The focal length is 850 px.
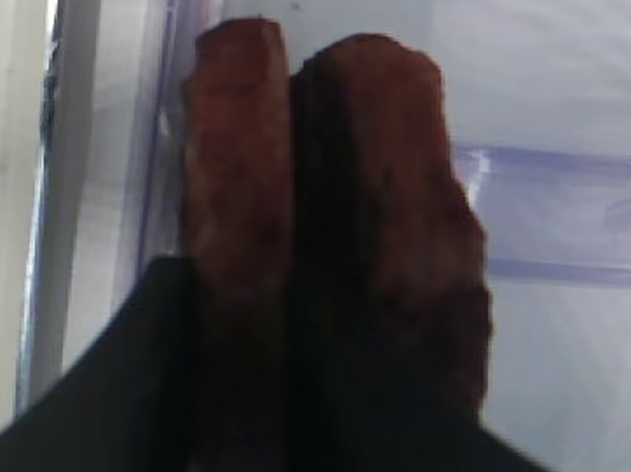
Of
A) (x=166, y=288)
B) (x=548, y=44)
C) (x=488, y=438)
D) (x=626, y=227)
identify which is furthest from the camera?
(x=626, y=227)

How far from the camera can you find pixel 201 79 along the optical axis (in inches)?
4.56

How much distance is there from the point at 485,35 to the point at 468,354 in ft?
0.352

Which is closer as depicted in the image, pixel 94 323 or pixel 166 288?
pixel 166 288

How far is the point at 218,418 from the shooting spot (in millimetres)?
112

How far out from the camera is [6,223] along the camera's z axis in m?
0.187

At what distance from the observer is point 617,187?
223mm

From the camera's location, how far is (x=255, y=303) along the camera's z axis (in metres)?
0.109

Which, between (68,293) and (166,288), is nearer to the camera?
(166,288)

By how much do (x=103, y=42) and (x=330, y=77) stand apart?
0.210 ft

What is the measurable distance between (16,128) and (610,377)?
17.1 cm

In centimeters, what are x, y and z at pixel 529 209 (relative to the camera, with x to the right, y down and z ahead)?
(5.3, -0.7, 22.0)

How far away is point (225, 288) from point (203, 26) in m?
0.091

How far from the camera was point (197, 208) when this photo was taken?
0.364 ft

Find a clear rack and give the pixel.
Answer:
(626,215)

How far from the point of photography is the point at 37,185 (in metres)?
0.185

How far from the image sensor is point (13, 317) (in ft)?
0.643

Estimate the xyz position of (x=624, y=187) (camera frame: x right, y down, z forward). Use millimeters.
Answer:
(78, -13, 224)
